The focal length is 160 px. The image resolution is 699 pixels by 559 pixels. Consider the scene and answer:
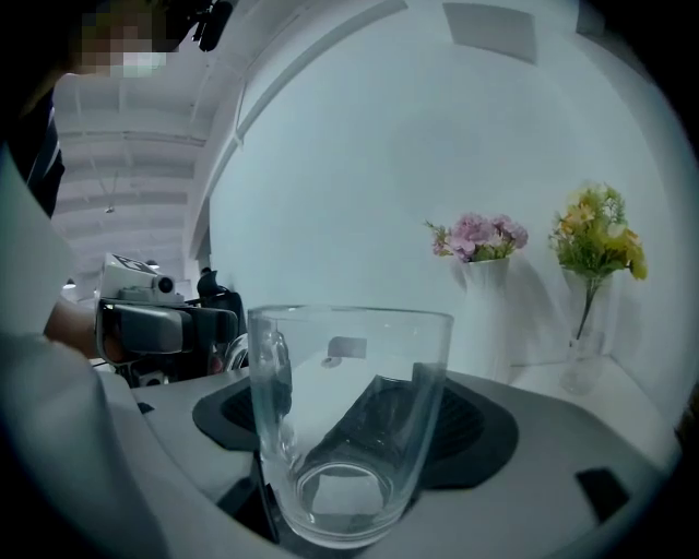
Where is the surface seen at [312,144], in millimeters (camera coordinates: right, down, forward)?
(-131, -484, 473)

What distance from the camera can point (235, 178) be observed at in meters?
0.898

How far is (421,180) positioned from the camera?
12.40 inches

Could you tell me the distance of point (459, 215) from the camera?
28.5 cm

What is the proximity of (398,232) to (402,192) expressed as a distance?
0.093m

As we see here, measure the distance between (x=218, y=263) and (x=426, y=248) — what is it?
1646 millimetres

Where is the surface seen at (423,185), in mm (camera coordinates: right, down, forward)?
(160, -214, 314)

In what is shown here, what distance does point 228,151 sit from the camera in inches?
36.01

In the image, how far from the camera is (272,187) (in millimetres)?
629

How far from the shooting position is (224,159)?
98.4cm

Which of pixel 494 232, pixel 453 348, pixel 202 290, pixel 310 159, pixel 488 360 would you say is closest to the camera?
pixel 494 232

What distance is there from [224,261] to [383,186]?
135.2cm

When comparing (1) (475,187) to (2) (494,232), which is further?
(1) (475,187)

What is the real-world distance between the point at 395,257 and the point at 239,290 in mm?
1055

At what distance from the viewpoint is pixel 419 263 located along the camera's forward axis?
0.347 m

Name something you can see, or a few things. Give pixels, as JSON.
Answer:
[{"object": "cup", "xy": [347, 420]}]

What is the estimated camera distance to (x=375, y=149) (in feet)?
1.177

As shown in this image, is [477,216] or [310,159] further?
[310,159]
